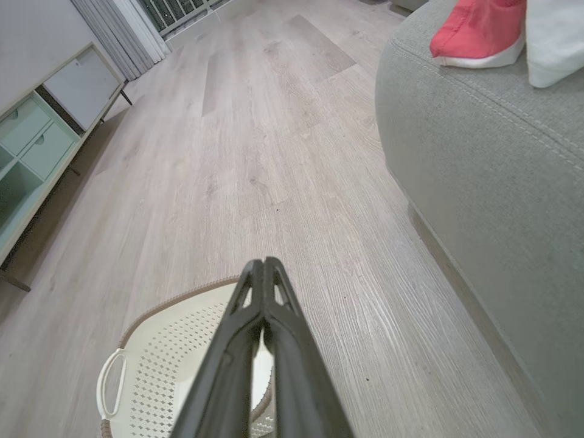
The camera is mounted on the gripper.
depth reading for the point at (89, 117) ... 6.0 feet
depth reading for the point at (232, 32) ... 9.1 feet
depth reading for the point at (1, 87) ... 5.3 feet
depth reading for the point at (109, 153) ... 6.1 feet
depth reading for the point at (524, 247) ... 0.8 feet
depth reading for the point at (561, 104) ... 0.7 feet
